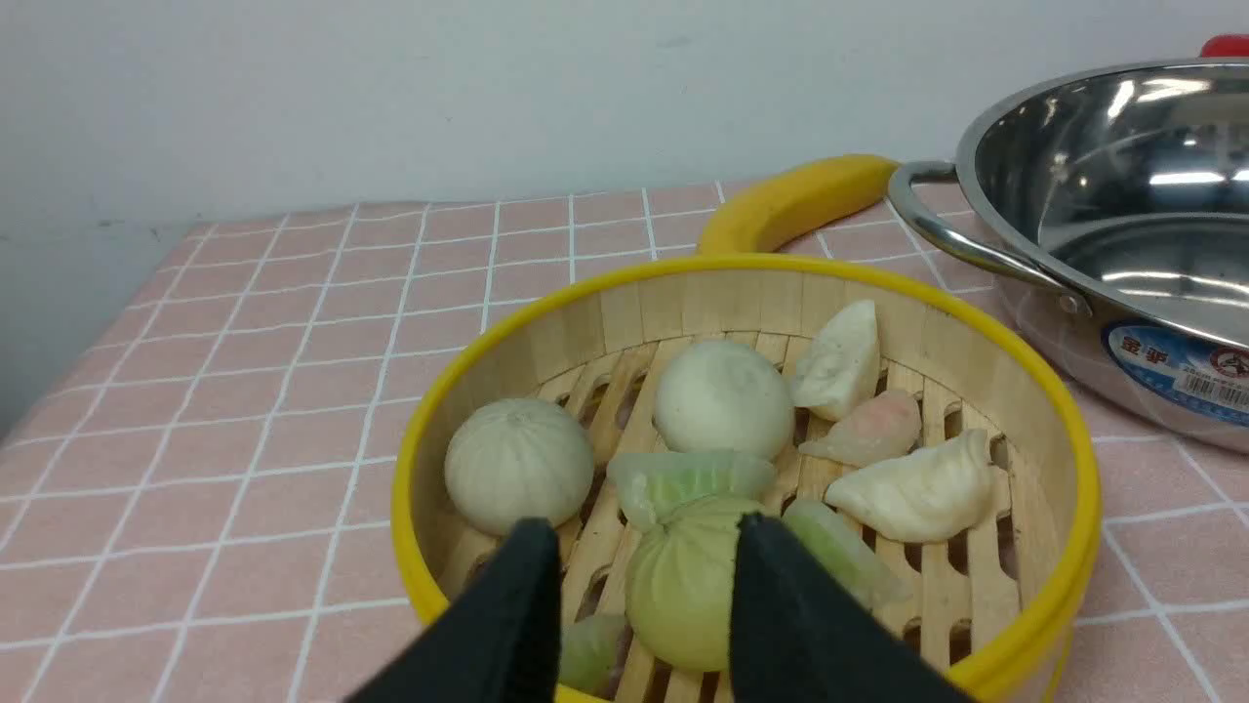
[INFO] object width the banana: 1.4 inches.
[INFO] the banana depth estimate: 19.1 inches.
